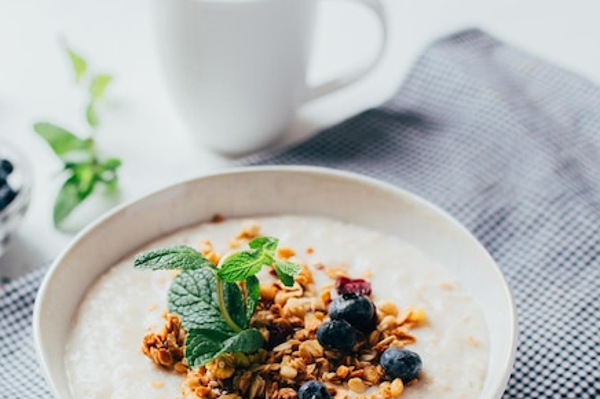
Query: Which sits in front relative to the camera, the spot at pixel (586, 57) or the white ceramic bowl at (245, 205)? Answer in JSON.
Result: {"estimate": "white ceramic bowl at (245, 205)"}
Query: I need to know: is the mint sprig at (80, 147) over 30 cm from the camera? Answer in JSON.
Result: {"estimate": true}
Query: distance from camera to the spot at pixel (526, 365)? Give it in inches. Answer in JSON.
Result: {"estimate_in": 23.2}
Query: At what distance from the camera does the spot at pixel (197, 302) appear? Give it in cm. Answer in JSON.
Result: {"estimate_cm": 55.4}
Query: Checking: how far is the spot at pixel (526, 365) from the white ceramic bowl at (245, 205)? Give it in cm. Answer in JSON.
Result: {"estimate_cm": 13.3}
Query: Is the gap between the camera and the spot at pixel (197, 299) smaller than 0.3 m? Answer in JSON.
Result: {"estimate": false}
